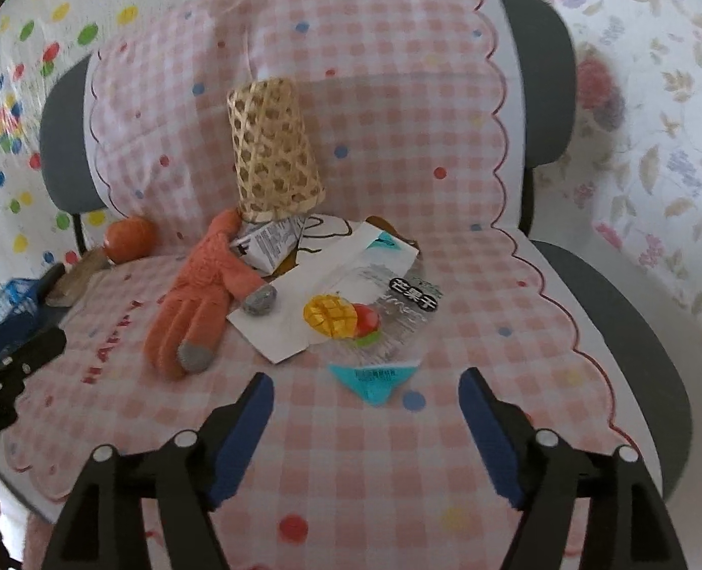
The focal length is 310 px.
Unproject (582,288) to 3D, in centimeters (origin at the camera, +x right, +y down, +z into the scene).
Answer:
(22.9, 0.1, 24.7)

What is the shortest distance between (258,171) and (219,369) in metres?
0.17

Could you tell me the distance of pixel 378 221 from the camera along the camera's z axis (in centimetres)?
33.3

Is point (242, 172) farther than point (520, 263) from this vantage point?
No

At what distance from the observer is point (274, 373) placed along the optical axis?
7.80 inches

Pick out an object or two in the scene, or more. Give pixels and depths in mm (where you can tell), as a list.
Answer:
- white paper sheet (285, 332): 225 mm
- woven bamboo basket (275, 155): 257 mm
- crumpled printed packet (270, 246): 272 mm
- checked chair cushion (391, 464): 149 mm
- clear snack wrapper (366, 312)

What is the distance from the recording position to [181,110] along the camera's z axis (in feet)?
0.91

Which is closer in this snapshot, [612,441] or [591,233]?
[612,441]

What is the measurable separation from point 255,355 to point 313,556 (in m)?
0.14

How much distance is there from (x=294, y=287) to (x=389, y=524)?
0.19 meters

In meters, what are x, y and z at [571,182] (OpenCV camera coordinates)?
(0.439, -0.214, 0.488)

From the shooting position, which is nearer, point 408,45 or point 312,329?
point 312,329

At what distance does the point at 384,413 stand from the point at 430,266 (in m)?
0.17

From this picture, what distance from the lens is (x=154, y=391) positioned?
0.18m

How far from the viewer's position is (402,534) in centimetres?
11.7

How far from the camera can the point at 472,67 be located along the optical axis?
0.865ft

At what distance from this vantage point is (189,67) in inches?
9.96

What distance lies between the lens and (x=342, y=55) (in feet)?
0.88
